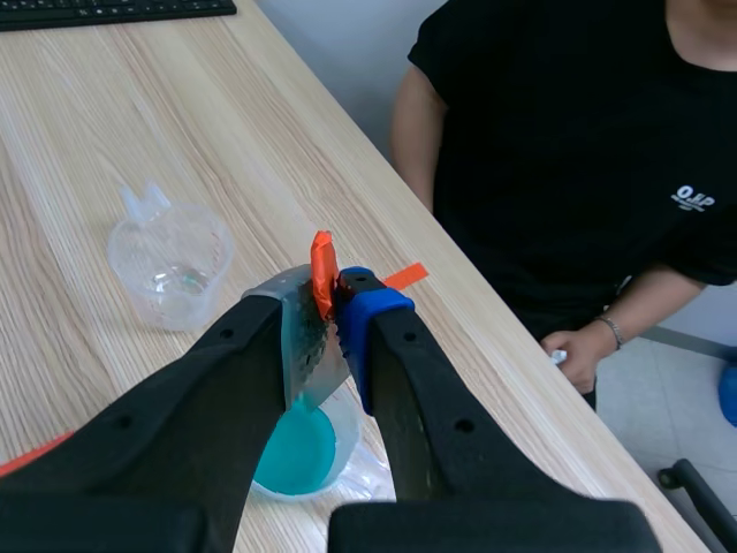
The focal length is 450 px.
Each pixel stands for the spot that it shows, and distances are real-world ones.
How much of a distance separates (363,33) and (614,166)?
53.7cm

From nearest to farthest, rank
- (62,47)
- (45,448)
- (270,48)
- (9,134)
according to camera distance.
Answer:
(45,448)
(9,134)
(62,47)
(270,48)

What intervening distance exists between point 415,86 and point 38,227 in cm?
48.8

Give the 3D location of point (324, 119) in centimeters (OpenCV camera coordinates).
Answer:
(-7.1, -21.3, 62.0)

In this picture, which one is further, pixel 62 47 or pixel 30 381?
pixel 62 47

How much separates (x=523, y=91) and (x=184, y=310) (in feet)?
1.441

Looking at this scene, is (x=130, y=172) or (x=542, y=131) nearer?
(x=130, y=172)

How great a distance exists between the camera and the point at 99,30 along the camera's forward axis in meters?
0.590

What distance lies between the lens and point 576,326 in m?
0.729

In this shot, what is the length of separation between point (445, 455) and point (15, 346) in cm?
44.4

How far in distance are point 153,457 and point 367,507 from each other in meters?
0.034

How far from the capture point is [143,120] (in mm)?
536

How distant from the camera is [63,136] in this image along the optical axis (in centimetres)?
49.3

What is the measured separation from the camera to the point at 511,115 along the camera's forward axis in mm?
547

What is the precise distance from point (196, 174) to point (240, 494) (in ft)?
1.603

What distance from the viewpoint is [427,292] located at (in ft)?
1.706

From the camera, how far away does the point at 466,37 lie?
1.800 ft

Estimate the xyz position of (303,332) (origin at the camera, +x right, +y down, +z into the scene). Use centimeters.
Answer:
(-1.9, 1.5, 11.7)

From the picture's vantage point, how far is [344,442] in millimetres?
379

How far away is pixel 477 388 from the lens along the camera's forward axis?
476 millimetres

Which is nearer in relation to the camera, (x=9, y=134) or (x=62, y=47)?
(x=9, y=134)

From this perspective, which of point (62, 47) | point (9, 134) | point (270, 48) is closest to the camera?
point (9, 134)

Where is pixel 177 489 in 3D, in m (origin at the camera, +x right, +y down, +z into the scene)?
(-0.030, 0.033, 0.068)
